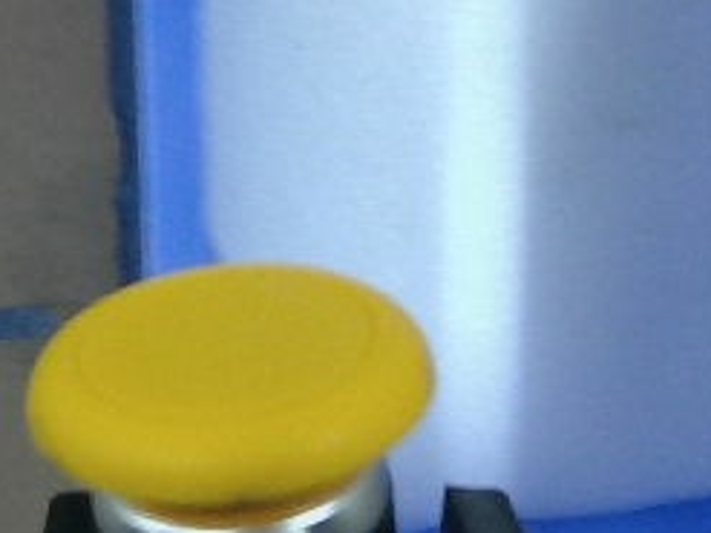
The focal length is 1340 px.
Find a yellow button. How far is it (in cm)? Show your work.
Location: (234, 393)
Opposite edges: (30, 393), (430, 393)
Apparent size = 430 - 30 = 400 px
Physical size ≈ 4.4 cm
Distance = focal length · physical size / apparent size = 1340 · 4.4 / 400 = 14.7 cm
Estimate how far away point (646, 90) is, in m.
0.363
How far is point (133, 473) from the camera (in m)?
0.138
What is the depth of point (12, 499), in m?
0.405
